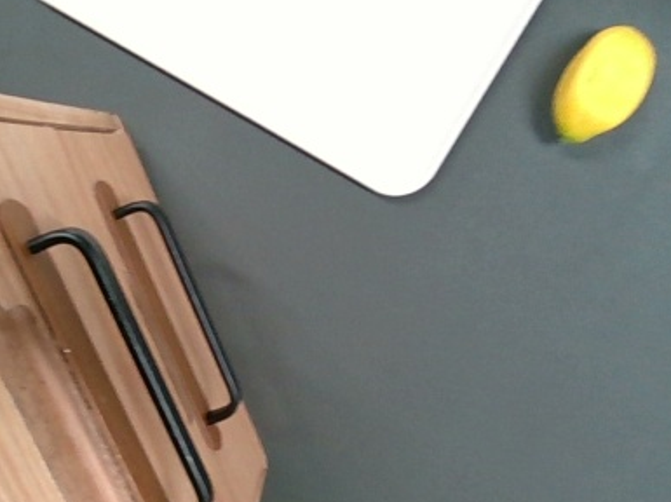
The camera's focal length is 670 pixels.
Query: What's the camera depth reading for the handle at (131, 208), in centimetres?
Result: About 46.0 cm.
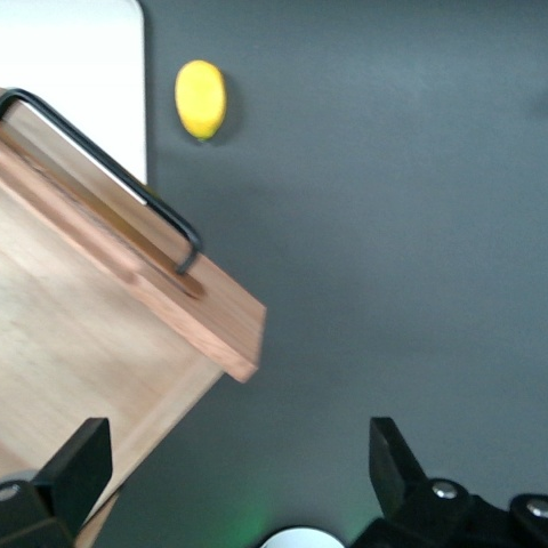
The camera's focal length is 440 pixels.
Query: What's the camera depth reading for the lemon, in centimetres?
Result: About 48.8 cm.
